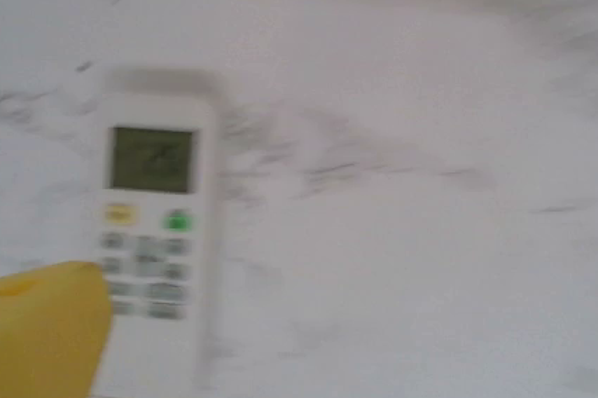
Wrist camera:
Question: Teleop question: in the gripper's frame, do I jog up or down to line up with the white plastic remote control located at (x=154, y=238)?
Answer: down

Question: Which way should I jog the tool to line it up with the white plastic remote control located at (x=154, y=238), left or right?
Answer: left

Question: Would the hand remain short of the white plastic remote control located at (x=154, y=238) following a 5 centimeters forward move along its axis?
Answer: yes

